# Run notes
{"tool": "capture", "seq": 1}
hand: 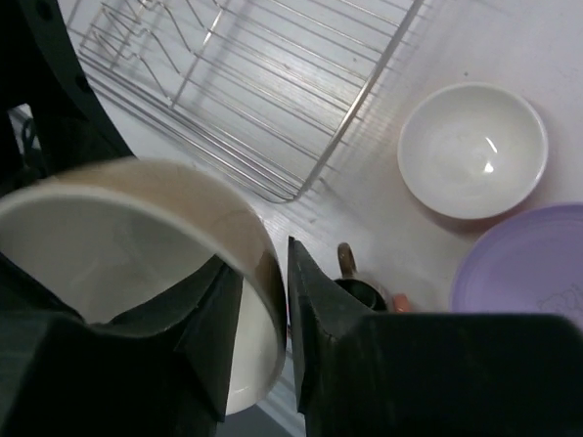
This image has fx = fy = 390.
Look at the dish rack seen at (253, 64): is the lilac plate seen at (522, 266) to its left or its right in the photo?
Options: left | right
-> right
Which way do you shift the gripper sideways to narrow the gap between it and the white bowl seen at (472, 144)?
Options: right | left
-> right
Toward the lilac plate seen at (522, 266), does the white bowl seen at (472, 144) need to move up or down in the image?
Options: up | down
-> down
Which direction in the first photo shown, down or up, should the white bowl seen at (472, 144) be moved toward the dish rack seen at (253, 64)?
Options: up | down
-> up
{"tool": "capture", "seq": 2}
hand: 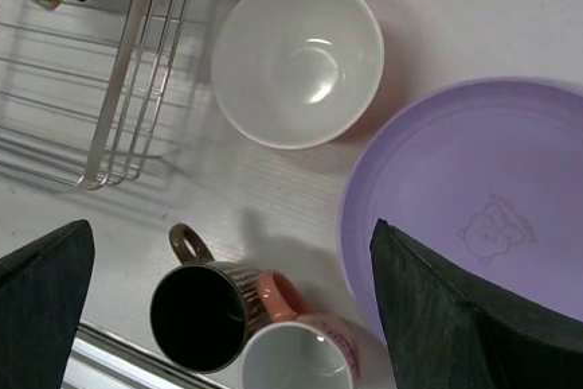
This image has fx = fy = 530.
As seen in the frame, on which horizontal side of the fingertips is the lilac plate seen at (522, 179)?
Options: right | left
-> right
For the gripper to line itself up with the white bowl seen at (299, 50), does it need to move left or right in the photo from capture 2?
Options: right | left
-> right
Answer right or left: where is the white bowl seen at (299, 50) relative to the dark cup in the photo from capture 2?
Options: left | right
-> right
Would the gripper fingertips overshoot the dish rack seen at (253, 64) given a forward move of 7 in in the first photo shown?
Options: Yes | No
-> No
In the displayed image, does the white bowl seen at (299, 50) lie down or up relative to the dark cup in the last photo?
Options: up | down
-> up
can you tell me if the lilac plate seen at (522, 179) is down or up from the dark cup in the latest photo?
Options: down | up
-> up
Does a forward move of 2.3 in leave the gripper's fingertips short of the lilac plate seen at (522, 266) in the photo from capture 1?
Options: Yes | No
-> Yes
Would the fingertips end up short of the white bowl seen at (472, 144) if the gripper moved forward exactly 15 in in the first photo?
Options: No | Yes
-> No
